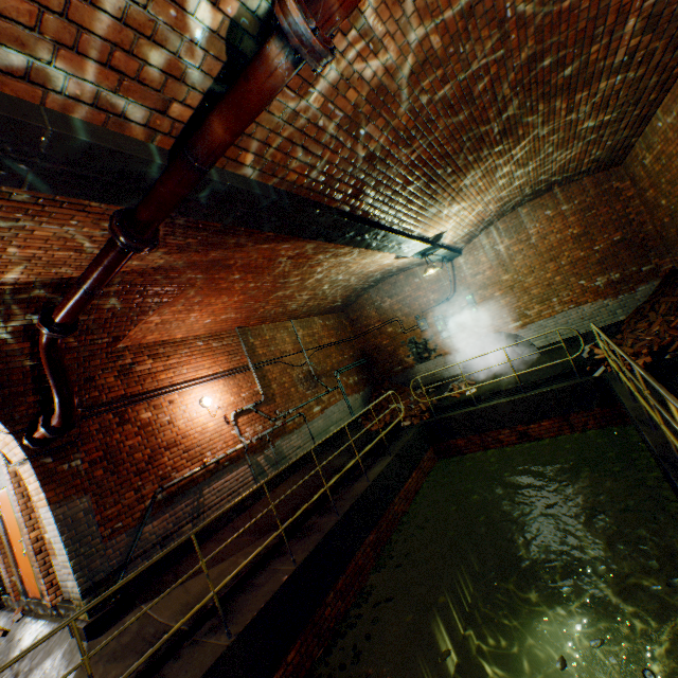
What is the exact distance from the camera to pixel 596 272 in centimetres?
934

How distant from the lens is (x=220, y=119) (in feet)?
6.97

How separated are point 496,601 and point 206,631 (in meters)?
7.77

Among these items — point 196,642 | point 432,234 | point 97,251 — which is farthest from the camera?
point 432,234

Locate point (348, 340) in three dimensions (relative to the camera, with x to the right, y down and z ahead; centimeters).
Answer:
(35, 6, 1302)

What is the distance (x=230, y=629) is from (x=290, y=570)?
42.8 inches

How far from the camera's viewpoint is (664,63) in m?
4.52

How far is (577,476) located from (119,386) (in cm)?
1042

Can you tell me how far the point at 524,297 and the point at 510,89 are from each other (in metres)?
7.37

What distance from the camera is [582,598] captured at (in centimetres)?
798

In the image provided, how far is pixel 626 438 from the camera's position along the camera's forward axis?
7.71 m

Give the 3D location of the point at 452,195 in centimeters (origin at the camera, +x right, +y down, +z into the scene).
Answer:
(218, -275, 650)

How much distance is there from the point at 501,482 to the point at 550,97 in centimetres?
872

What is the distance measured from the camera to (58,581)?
5684 millimetres

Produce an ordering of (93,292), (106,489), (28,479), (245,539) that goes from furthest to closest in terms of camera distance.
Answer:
(245,539)
(106,489)
(28,479)
(93,292)

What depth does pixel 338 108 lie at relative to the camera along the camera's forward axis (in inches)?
122

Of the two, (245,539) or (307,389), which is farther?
(307,389)

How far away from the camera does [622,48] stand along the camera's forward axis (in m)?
4.02

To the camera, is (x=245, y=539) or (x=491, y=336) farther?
(x=491, y=336)

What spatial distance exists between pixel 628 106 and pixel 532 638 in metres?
10.8

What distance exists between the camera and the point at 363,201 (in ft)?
15.7

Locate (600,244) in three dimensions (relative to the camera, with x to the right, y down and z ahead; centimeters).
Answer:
(710, -258, 921)
